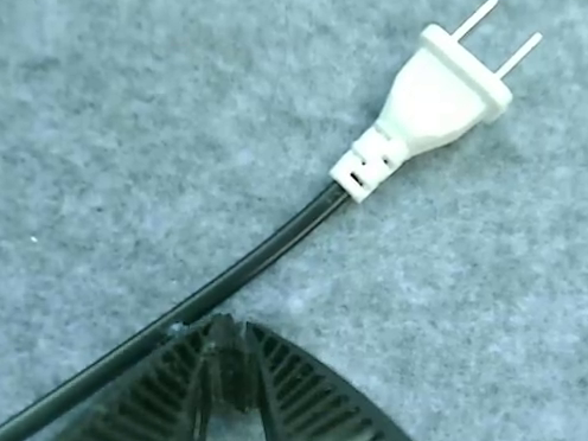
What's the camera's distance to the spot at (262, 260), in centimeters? Looks like 11.8 cm.
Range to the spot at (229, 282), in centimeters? 11.7 cm from the camera.
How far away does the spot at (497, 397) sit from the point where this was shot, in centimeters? About 12.3 cm.
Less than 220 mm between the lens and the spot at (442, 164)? yes
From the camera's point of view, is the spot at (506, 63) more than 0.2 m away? no
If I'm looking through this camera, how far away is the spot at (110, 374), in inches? 4.5 in.
